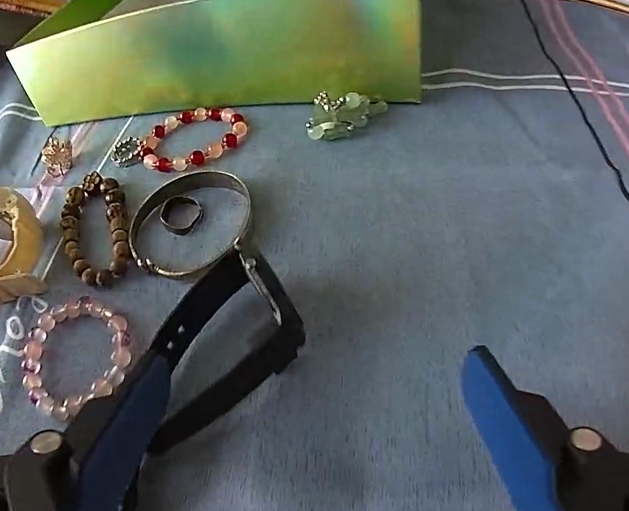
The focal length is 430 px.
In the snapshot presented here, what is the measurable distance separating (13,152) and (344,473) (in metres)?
0.322

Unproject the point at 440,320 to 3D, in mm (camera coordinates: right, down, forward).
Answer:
(46, 24, 150)

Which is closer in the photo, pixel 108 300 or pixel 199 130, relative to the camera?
pixel 108 300

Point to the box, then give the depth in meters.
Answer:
(226,53), 0.215 meters

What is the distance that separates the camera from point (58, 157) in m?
0.234

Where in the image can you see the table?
[463,275]

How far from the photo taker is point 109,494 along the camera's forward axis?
0.223ft

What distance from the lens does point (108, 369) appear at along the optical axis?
15.3 cm

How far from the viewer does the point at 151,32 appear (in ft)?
0.678

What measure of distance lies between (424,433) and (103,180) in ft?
0.649

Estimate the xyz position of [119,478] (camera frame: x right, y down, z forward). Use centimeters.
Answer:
(-4.0, 4.7, 7.4)

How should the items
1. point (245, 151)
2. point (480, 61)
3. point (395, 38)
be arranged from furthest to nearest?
point (480, 61), point (245, 151), point (395, 38)

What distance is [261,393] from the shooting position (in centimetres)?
14.2

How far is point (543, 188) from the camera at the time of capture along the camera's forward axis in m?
0.179

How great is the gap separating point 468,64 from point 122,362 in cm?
26.0

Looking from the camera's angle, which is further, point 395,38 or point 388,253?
point 395,38

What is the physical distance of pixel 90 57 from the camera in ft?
0.731

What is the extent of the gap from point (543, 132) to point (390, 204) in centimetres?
10.2

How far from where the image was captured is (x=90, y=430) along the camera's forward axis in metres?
0.072
